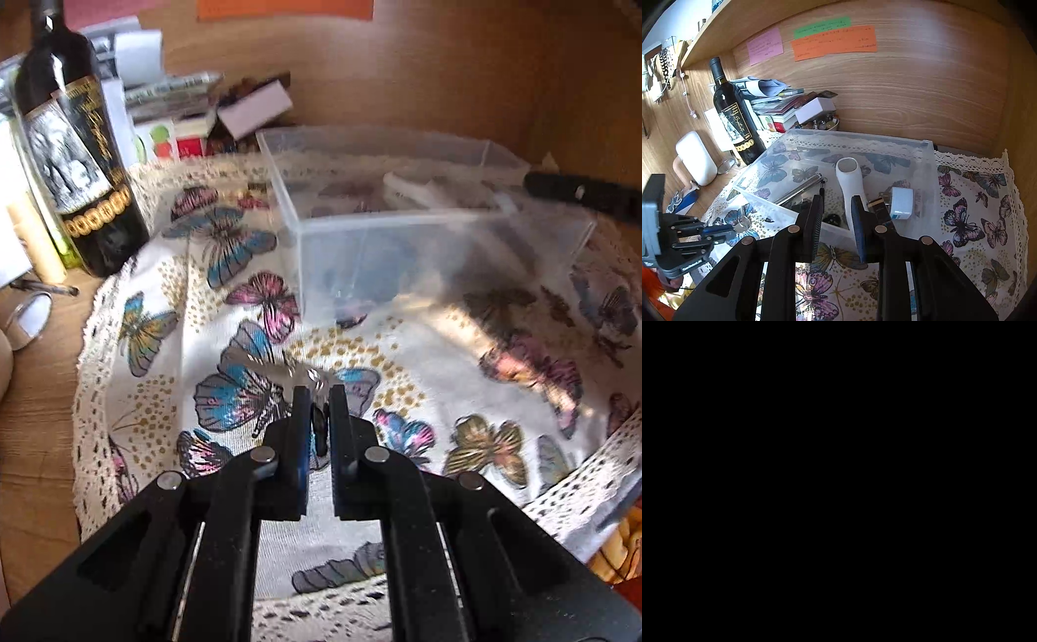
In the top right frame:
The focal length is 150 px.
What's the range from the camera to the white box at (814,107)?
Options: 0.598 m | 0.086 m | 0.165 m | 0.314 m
0.314 m
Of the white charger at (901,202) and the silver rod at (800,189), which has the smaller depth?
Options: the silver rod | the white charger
the white charger
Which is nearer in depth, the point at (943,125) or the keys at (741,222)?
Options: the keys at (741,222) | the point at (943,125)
the keys at (741,222)
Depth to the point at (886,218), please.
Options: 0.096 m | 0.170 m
0.170 m
